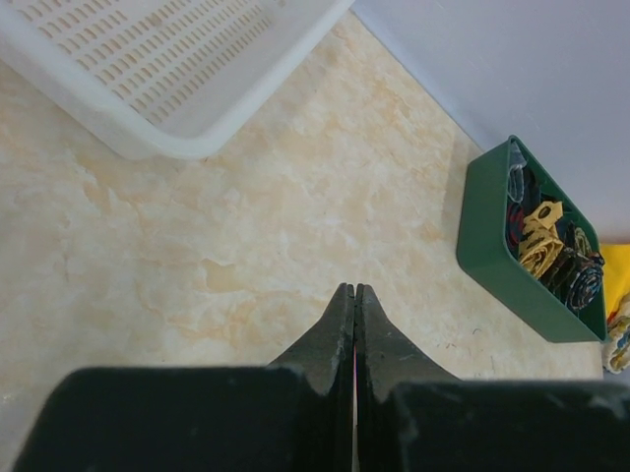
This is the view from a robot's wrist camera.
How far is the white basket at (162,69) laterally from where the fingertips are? 17.2 centimetres to the left
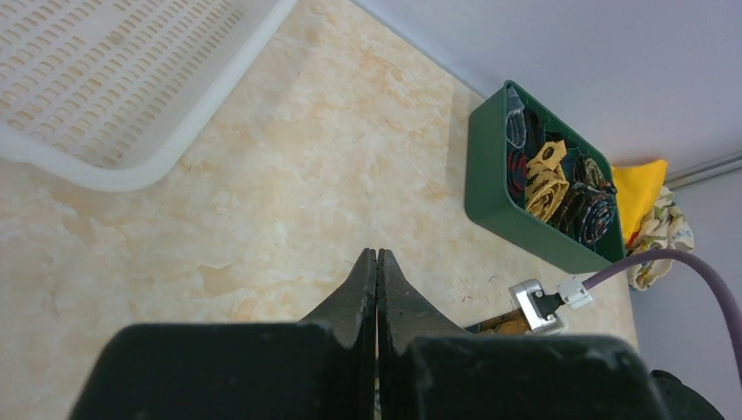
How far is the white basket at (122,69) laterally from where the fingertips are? 23.5 centimetres to the left
